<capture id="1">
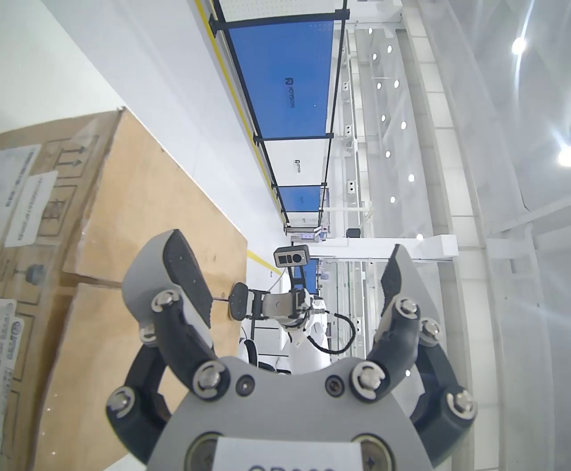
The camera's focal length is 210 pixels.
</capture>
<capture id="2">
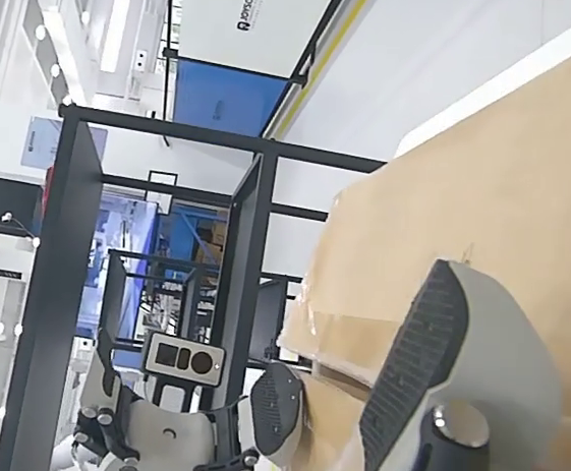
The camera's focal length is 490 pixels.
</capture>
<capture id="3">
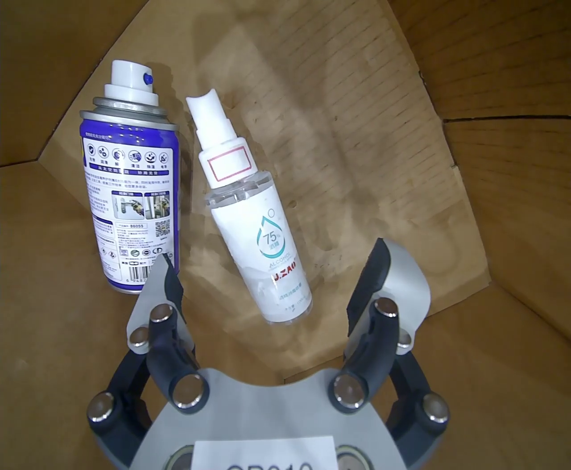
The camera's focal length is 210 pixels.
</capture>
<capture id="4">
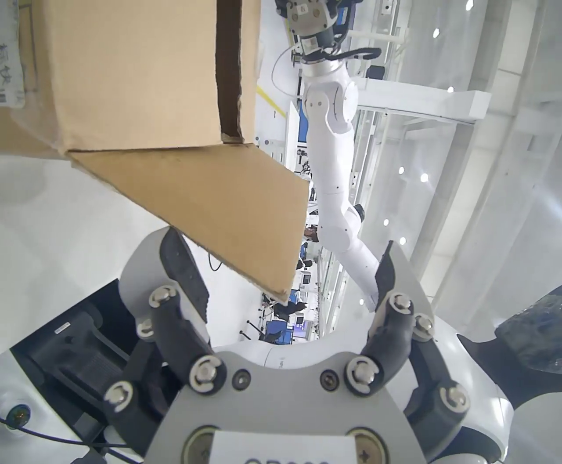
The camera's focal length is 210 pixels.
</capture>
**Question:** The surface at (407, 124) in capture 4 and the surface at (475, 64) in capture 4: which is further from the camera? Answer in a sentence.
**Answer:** That's the surface at (407, 124) in capture 4.

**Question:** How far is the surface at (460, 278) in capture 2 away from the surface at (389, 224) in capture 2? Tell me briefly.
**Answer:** Around 0.18 meters, point to point.

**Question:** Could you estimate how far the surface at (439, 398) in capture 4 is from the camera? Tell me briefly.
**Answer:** Roughly 0.06 meters.

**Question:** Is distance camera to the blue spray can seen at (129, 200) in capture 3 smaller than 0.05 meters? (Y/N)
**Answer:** N

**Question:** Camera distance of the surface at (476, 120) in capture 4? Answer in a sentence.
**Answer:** The surface at (476, 120) in capture 4 sits about 4.45 meters away.

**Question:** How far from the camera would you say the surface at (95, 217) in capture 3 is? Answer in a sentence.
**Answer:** Its depth is about 0.11 meters.

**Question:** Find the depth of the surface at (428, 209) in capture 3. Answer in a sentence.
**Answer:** The depth is 0.14 meters.

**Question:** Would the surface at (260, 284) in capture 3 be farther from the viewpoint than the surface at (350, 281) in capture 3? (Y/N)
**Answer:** N

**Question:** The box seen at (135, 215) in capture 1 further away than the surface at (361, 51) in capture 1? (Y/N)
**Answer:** N

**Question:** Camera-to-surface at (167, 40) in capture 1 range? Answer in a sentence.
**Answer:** I'd say 1.22 meters.

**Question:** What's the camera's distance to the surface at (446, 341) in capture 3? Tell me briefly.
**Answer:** About 0.17 meters.

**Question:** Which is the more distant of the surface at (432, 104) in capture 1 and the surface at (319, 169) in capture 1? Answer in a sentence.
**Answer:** It's the surface at (432, 104) in capture 1.

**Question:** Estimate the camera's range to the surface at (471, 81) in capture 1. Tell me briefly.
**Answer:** Around 4.30 meters.

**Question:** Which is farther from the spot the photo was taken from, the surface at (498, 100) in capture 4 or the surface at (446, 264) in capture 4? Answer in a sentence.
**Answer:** The surface at (446, 264) in capture 4 is further.

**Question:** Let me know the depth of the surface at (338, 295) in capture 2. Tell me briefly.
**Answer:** About 0.31 meters from the camera.

